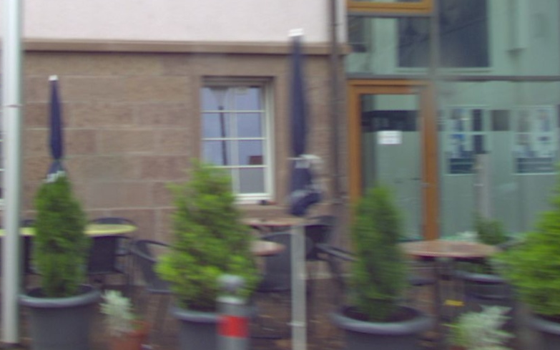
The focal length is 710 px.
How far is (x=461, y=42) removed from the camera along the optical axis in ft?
35.6

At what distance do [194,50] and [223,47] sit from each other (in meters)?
0.32

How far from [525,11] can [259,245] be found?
5445 millimetres

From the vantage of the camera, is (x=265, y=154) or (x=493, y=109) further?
(x=493, y=109)

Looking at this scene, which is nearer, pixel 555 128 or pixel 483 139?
pixel 555 128

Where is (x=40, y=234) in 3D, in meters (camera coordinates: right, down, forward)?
(-2.49, 0.61, 7.21)

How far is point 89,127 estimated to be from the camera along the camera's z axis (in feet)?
24.7

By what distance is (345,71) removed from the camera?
8.51 meters

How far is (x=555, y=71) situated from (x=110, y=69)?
6.09 meters

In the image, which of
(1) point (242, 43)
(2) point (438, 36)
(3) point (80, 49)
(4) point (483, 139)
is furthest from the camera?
(4) point (483, 139)

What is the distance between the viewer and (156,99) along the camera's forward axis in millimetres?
7766

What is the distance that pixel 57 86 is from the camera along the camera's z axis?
6319mm

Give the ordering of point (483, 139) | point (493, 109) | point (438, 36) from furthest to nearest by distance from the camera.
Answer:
1. point (483, 139)
2. point (438, 36)
3. point (493, 109)

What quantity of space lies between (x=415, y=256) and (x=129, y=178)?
12.0 feet

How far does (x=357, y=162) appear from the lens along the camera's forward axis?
876 cm

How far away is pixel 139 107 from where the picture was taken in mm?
7727

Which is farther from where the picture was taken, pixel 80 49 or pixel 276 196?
pixel 276 196

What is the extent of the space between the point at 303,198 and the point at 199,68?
12.9ft

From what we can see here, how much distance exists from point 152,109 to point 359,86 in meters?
2.56

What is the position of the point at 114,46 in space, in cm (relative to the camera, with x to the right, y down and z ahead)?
(-181, -136, 757)

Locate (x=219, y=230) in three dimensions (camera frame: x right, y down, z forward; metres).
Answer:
(-0.69, 0.60, 7.98)

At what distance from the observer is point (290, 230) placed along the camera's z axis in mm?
5379

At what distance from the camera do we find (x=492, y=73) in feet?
30.4
